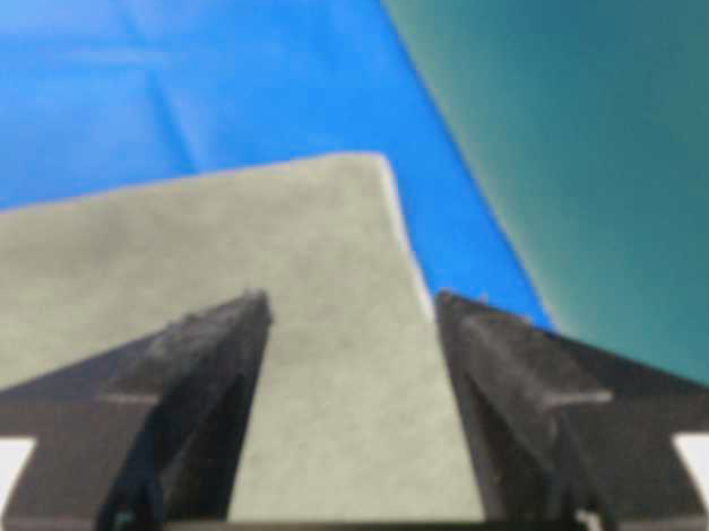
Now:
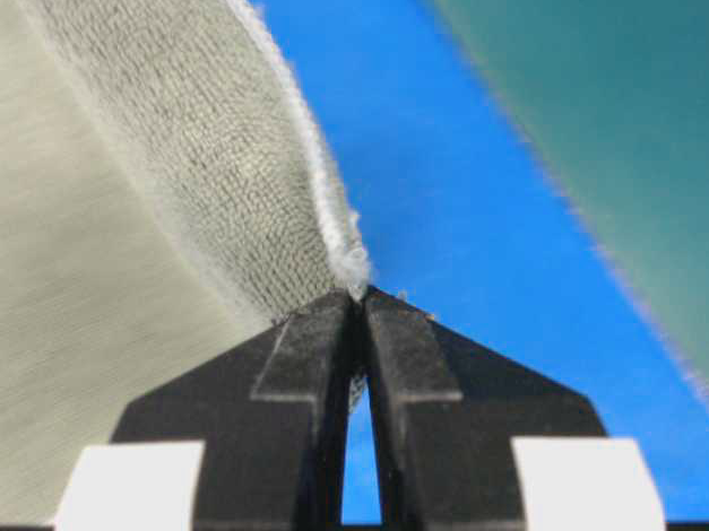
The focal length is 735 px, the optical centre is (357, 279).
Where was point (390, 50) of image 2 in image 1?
hidden
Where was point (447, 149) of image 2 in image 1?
hidden
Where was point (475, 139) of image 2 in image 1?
hidden
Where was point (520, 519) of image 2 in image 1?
on the gripper
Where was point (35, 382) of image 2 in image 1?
out of view
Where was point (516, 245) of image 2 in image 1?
hidden
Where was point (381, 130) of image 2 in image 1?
hidden
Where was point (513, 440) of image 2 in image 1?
on the gripper
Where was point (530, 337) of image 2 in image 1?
out of view
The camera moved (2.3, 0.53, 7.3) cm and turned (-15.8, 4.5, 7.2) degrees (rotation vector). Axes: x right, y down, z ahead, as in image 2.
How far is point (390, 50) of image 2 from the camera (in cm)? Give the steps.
In image 1: hidden, so can't triangulate
Depth by eye ~ 30.9 cm
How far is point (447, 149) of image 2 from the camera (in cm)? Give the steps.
In image 1: hidden, so can't triangulate
Depth by eye ~ 30.5 cm
